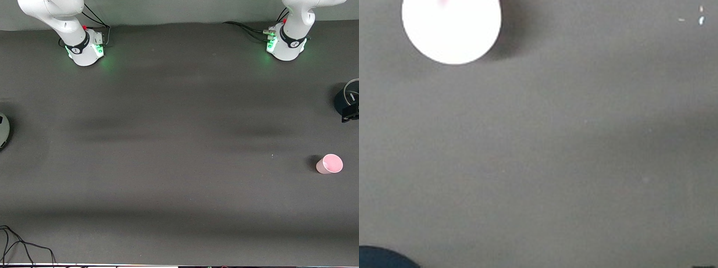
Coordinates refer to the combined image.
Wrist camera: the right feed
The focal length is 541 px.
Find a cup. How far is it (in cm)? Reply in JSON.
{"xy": [452, 15], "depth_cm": 46.3}
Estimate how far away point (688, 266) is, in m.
0.57
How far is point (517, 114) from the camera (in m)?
0.53
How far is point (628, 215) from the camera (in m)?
0.56
